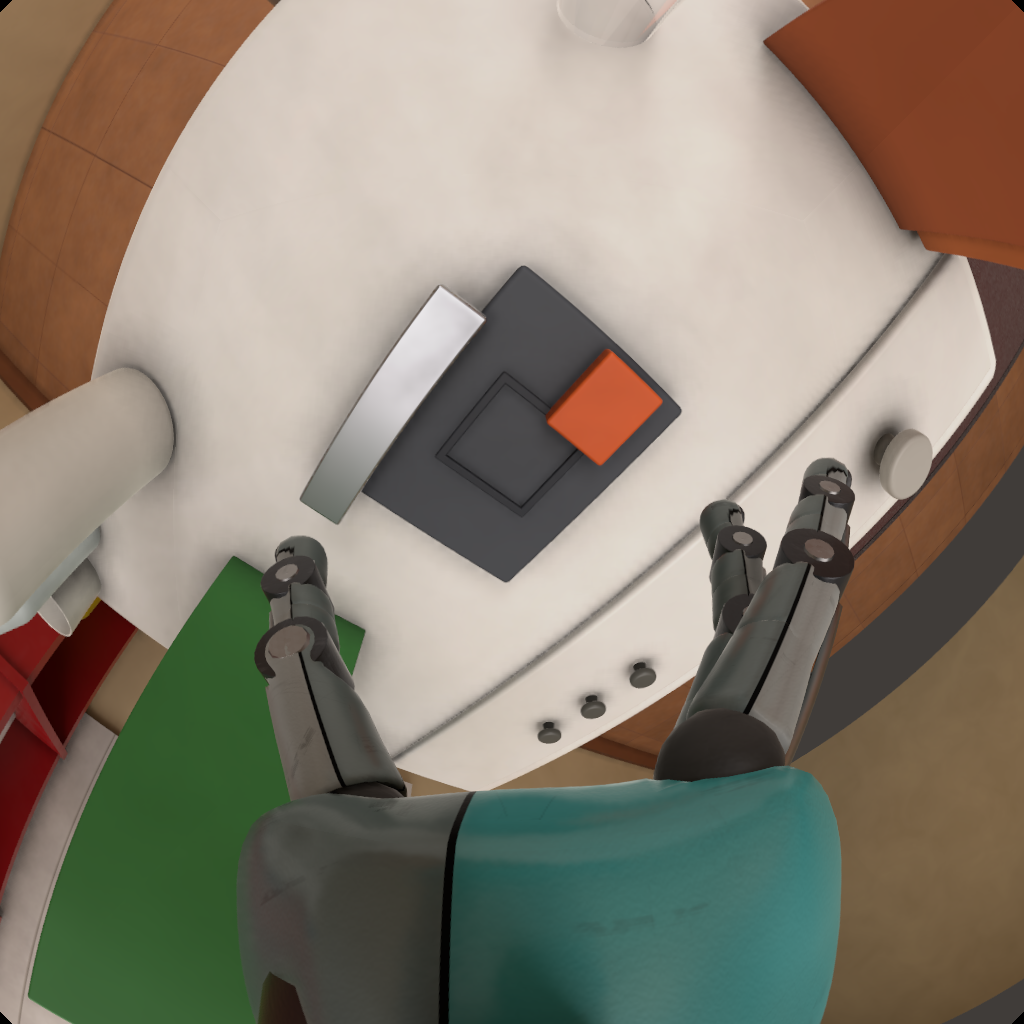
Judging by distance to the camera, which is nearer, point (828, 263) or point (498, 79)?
point (498, 79)

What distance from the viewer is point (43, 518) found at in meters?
0.126

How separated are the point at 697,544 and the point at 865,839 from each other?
3.575 metres

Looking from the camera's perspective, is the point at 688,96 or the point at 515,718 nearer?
the point at 688,96

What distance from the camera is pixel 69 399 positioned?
0.156 meters

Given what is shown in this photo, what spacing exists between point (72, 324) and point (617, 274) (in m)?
1.833

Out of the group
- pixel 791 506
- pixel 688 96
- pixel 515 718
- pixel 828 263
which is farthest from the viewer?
pixel 515 718

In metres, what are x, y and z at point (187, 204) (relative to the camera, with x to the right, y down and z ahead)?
(-0.201, -0.191, 0.164)

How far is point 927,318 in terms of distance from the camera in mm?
189

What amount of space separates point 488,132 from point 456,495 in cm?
20.9

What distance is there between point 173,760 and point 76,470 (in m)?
0.172

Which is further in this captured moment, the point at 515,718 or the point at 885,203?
the point at 515,718

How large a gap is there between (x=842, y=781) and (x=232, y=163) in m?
3.996

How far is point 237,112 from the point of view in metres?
0.137

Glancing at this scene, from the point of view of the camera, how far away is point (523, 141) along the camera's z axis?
16.7 cm

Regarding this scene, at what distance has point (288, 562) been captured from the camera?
0.106 meters

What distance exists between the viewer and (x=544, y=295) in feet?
0.636

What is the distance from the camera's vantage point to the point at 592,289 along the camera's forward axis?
0.211 meters

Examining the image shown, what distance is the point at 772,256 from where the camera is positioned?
0.637 ft

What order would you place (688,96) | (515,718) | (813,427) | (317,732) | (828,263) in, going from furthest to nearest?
(515,718), (813,427), (828,263), (688,96), (317,732)

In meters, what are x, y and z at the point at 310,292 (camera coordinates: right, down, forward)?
(-0.115, -0.125, 0.206)

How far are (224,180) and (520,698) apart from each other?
464mm

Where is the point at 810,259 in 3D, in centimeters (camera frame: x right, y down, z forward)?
(18.7, -15.8, 19.2)
